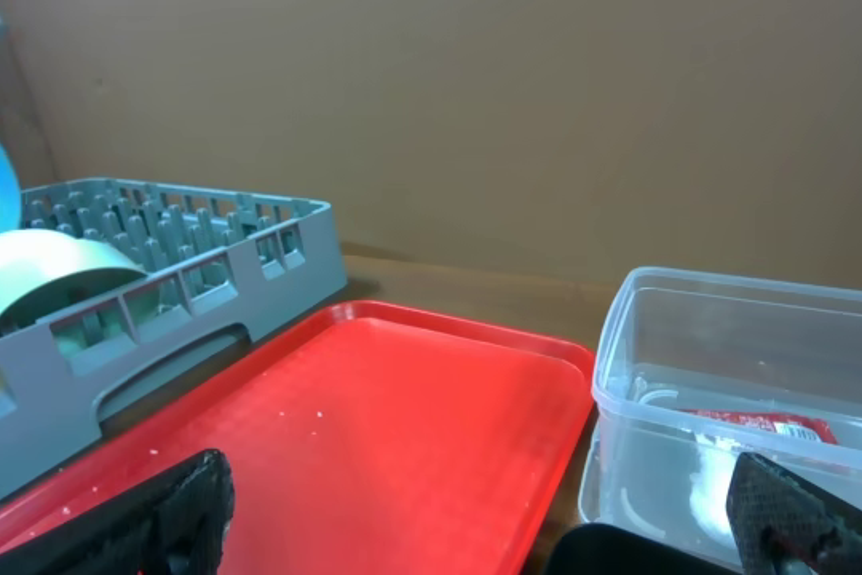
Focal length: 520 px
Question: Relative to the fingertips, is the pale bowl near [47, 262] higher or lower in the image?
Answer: The pale bowl near [47, 262] is higher in the image.

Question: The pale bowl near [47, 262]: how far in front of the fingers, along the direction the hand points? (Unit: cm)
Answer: Approximately 27.3 centimeters.

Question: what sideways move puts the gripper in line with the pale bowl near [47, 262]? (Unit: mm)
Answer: It's 318 millimeters to the left.

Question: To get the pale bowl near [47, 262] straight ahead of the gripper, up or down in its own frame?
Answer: It's down in the gripper's frame.

